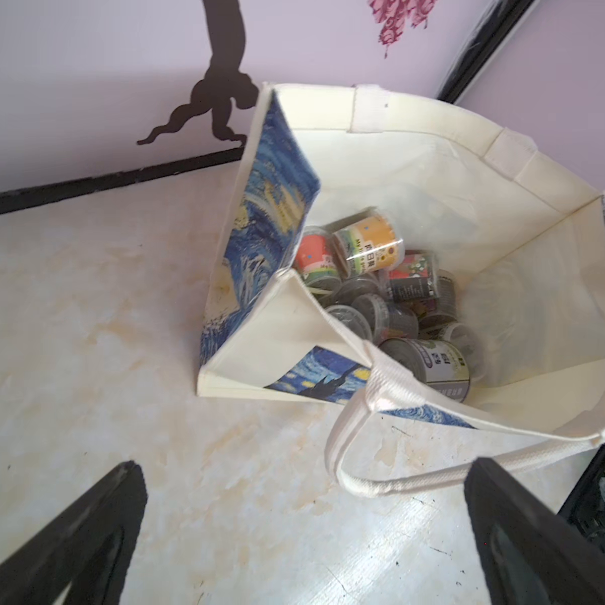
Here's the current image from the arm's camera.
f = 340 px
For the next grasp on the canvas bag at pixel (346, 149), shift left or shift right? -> right
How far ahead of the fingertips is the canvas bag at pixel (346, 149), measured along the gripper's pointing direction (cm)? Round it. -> 26
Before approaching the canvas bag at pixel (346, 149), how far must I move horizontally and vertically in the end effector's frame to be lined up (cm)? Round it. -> right 4, up 6
